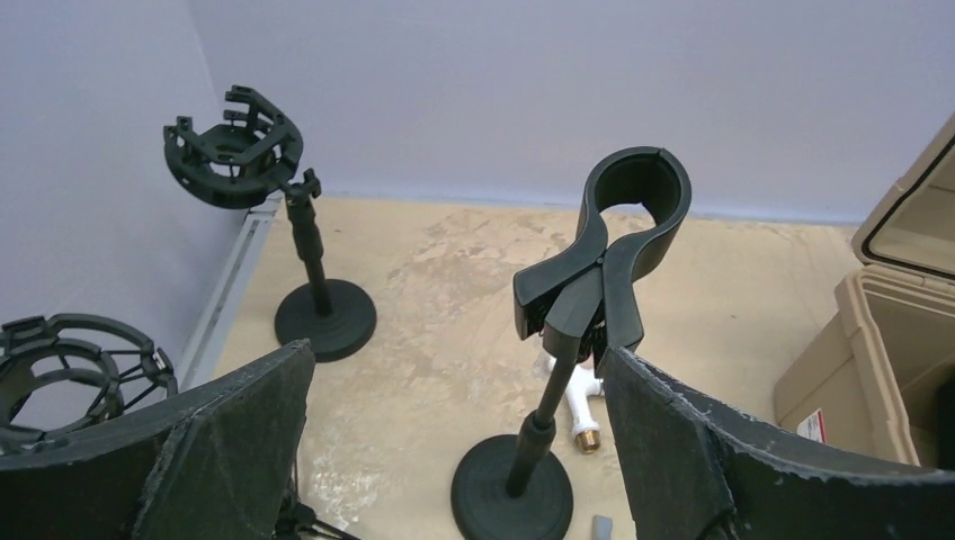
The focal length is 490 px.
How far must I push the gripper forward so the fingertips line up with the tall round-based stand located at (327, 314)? 23.9cm
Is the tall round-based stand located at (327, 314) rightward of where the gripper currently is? no
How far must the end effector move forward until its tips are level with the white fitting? 16.3cm
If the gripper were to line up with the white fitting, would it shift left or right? right
